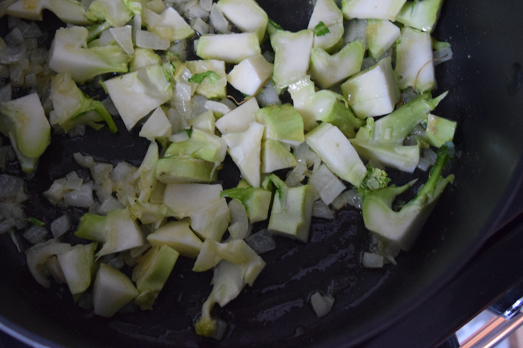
Input: the pale broccoli stalk piece at (x=411, y=210), width
Use centimetres.
Output: 2.5
Input: Tell me how long the pale broccoli stalk piece at (x=411, y=210) is, end to end. Use centimetres.
Output: 5.3
Input: how far away is the pale broccoli stalk piece at (x=411, y=210) from the camera in this shot
Use centimetres.
Output: 32.1
